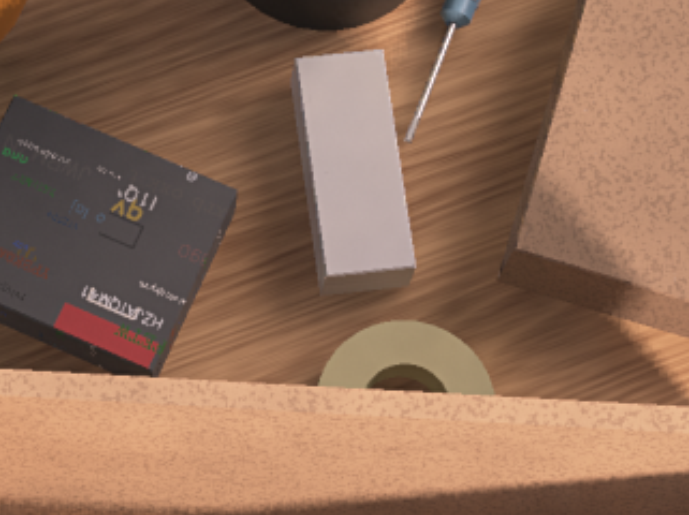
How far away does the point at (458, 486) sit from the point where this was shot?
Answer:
about 71.8 centimeters
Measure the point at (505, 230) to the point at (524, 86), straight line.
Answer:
about 5.8 centimeters
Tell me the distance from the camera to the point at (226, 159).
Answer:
about 82.8 centimeters
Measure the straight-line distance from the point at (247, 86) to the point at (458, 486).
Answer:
about 19.8 centimeters
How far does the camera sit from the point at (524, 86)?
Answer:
about 84.7 centimeters
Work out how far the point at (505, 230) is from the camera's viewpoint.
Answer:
about 82.9 centimeters
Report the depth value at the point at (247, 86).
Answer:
about 83.8 centimeters
